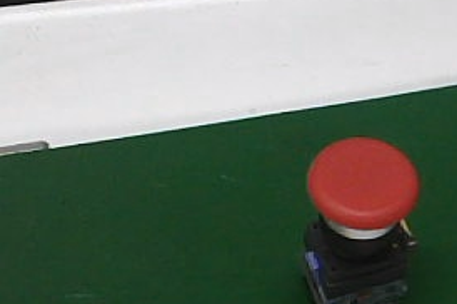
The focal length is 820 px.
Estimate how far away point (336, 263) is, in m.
0.29
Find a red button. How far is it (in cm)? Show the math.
Pixel: (361, 179)
Edge pixels: (307, 183), (419, 183)
Size in the image = 419 − 307 = 112 px
Actual size ≈ 3.6 cm
Depth = focal length × actual size ÷ size in the image = 820 × 3.6 ÷ 112 = 26.4 cm
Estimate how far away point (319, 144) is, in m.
0.38
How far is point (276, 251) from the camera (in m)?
0.35
